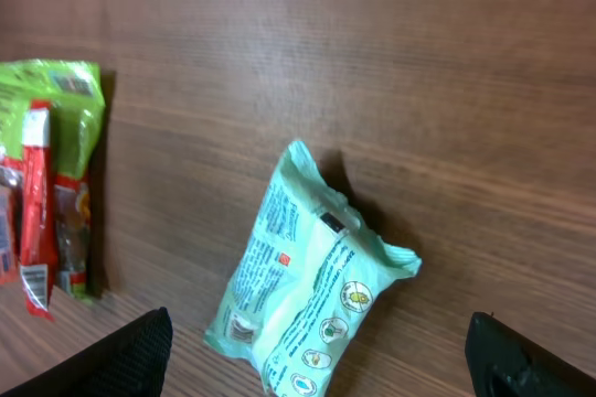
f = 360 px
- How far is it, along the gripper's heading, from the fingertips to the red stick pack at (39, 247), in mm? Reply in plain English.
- Only counting the approach direction, the red stick pack at (39, 247) is forward of the fingertip plane by 134 mm.
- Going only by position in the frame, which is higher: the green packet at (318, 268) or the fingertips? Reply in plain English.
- In the frame, the green packet at (318, 268) appears higher than the fingertips.
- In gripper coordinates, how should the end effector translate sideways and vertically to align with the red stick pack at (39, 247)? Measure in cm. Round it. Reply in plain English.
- In gripper coordinates, pointing the fingers straight at the red stick pack at (39, 247) calls for a shift of 19 cm to the left and 6 cm down.
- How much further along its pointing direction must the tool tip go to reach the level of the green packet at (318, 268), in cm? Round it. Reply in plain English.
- Only counting the approach direction, the green packet at (318, 268) is forward of the fingertip plane by 5 cm.
